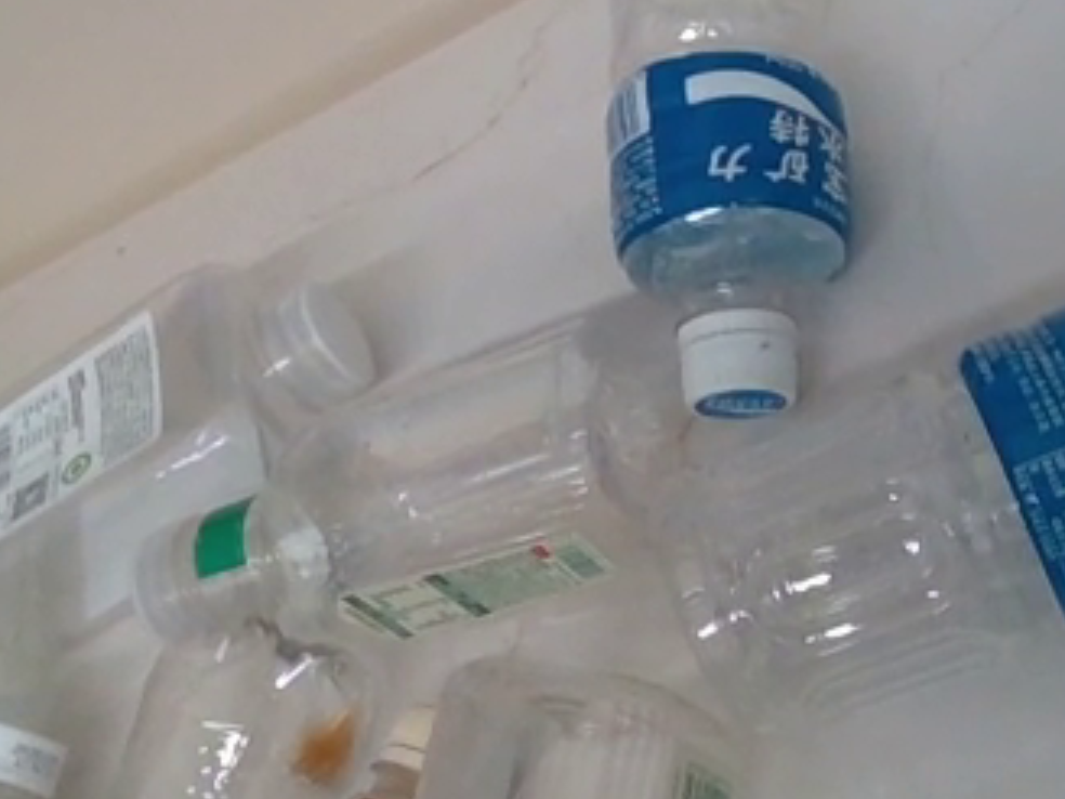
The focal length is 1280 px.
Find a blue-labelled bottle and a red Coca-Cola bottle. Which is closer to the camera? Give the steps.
Blue-labelled bottle: at (725, 125), depth ≈ 32.4 cm
Red Coca-Cola bottle: at (245, 768), depth ≈ 36.0 cm
Depths: 32.4 < 36.0
Answer: blue-labelled bottle
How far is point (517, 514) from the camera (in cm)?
32.1
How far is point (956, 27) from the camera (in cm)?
37.6
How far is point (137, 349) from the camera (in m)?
0.424
